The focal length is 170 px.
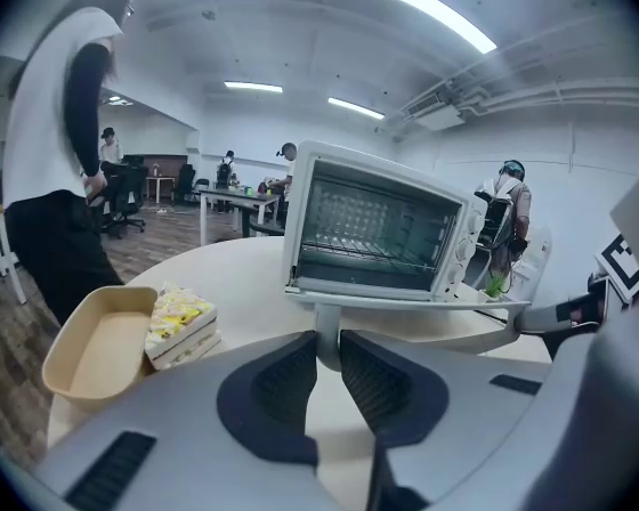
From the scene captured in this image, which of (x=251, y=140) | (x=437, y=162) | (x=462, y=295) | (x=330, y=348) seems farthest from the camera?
(x=251, y=140)

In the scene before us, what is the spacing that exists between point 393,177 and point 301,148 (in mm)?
156

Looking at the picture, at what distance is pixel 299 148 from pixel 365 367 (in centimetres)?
27.4

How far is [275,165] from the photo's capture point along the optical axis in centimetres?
401.5

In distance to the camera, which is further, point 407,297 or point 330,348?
point 407,297

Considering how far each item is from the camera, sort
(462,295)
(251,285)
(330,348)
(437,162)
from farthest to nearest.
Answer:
(437,162) > (462,295) > (251,285) > (330,348)

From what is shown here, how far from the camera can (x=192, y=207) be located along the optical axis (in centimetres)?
374.8

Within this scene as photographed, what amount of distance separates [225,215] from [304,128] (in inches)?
113.27

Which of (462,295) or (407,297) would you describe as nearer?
(407,297)

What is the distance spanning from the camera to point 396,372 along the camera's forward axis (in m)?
0.062

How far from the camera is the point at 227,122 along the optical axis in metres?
3.330

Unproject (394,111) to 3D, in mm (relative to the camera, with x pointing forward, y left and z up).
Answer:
(2878, -1627, 3153)

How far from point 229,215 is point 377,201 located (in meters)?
4.049

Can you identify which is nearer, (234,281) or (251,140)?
(234,281)

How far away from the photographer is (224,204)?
149.07 inches

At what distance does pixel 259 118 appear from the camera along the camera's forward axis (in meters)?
3.415

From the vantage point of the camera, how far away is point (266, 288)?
33.3cm

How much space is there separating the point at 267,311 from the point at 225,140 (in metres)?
4.978

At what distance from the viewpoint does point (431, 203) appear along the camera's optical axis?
357 mm

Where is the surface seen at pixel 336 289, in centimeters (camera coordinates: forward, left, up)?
(32.9, -3.2, -6.5)

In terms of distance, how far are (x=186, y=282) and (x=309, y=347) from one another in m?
0.311

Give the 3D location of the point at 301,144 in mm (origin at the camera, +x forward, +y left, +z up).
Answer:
(231, 27, 168)

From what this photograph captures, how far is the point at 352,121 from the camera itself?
12.174 feet
